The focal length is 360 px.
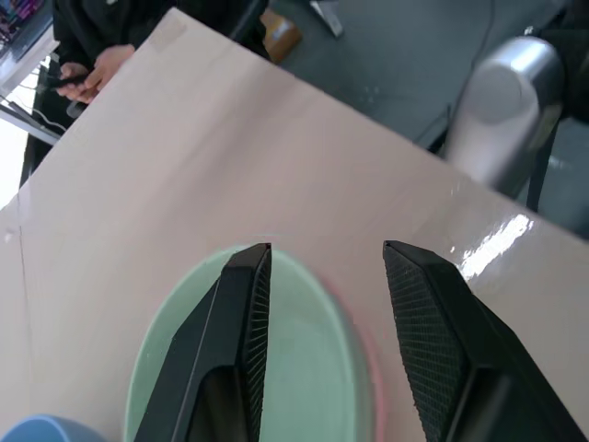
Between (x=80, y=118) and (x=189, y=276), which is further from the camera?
(x=80, y=118)

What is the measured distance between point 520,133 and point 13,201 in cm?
72.5

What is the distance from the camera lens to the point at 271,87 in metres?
0.341

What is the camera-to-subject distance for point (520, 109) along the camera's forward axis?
0.357m

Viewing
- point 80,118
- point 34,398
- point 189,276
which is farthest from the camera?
point 80,118

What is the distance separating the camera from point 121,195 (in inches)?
16.09

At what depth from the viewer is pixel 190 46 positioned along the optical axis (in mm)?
469

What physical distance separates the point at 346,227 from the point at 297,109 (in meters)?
0.129

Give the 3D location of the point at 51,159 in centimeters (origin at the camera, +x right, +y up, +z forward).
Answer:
(-39.0, 10.1, 57.4)

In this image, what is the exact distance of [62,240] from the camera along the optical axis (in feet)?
1.453

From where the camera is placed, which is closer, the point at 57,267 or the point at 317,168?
the point at 317,168

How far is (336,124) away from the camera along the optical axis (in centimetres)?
27.9

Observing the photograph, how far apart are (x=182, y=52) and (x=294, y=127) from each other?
267 mm

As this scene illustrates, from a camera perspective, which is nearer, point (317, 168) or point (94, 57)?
point (317, 168)

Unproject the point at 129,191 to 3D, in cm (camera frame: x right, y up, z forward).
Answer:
(-18.4, 3.5, 40.2)

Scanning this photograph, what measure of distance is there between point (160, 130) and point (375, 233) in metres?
0.308

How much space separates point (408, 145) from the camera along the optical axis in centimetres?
23.7

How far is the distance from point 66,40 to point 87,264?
76.2cm

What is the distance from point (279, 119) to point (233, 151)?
52 millimetres

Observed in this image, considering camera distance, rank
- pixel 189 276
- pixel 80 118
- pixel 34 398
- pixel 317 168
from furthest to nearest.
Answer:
pixel 80 118, pixel 34 398, pixel 317 168, pixel 189 276

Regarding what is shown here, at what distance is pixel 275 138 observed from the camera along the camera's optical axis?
310 mm

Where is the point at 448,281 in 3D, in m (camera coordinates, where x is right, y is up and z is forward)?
(0.031, -0.012, 0.072)

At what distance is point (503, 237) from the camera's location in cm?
18.7
